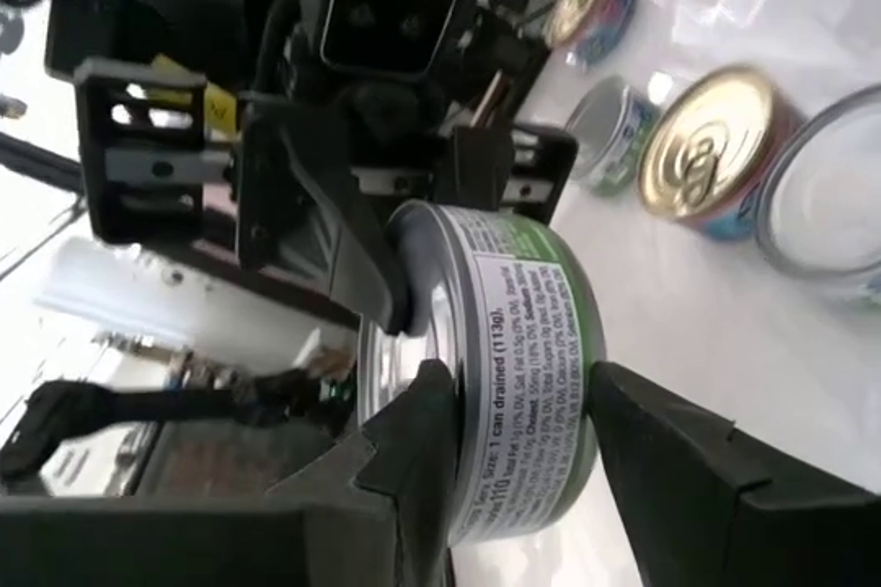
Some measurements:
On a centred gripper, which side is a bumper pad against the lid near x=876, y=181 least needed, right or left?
Left.

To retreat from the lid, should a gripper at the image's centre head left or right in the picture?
Left.

